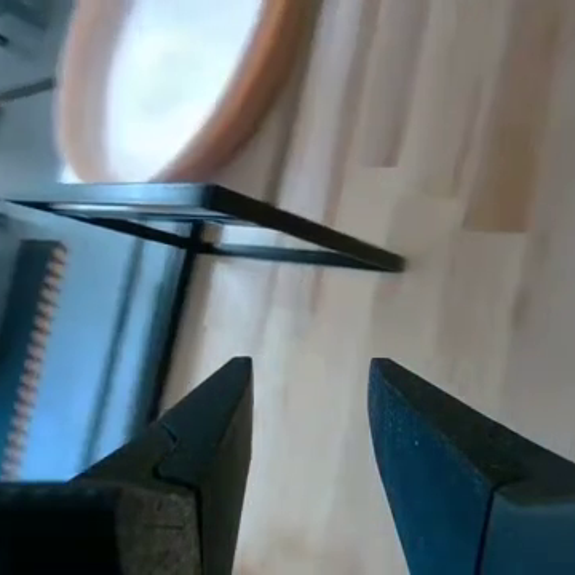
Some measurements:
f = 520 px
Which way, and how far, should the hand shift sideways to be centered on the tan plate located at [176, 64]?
left 6.5 cm
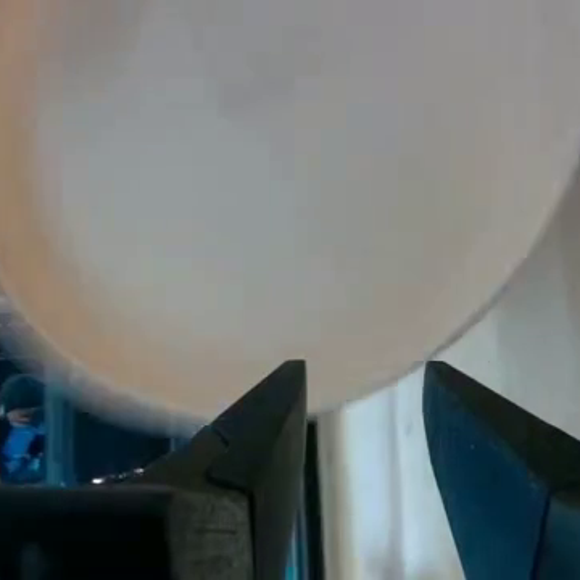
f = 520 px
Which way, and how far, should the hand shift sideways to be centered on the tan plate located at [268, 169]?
left 2.6 cm
